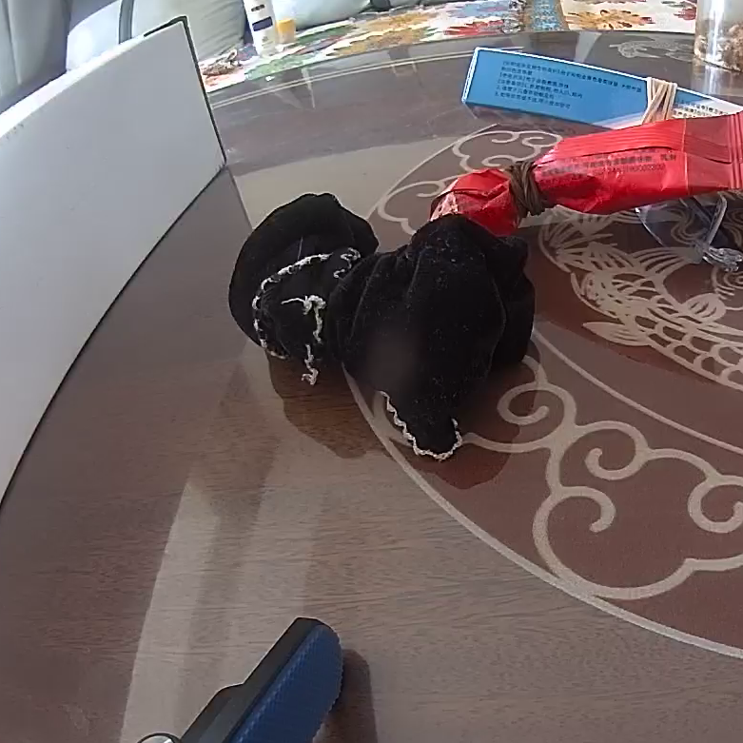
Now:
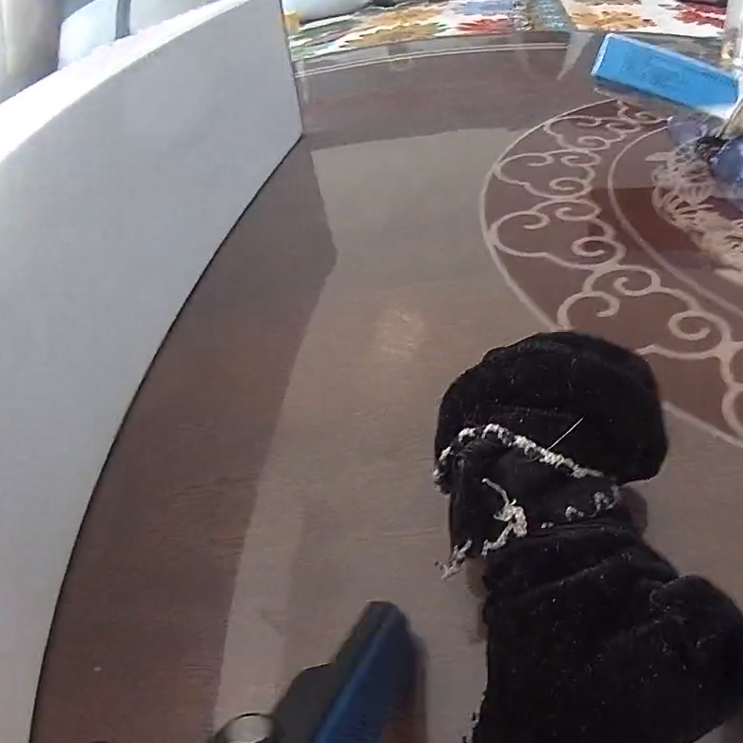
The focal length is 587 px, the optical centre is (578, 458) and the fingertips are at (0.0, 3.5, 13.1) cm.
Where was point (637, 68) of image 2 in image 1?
[517, 82]
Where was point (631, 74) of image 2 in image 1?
[507, 90]
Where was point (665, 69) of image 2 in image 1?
[551, 80]
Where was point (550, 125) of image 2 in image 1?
[461, 144]
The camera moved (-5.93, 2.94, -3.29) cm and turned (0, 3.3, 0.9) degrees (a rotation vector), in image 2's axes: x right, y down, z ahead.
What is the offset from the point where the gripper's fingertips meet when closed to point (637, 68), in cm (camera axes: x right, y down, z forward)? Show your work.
In image 1: (517, 82)
Lens distortion: too large to triangulate
Depth ≈ 19.9 cm
Right of the camera ≈ 2.4 cm
Down from the camera ≈ -15.8 cm
Offset = (right, down, depth) - fingertips = (2.4, -15.8, 19.9) - (0.0, 3.5, 13.1) = (2.4, -19.3, 6.8) cm
Would the fingertips close on that exact spot? no
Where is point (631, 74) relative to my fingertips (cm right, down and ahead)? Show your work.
In image 1: (507, 90)
Lens distortion: too large to triangulate
Depth ≈ 20.0 cm
Right of the camera ≈ 2.1 cm
Down from the camera ≈ -15.5 cm
Offset = (right, down, depth) - fingertips = (2.1, -15.5, 20.0) - (0.0, 3.5, 13.1) = (2.1, -19.0, 6.9) cm
Would the fingertips close on that exact spot? no
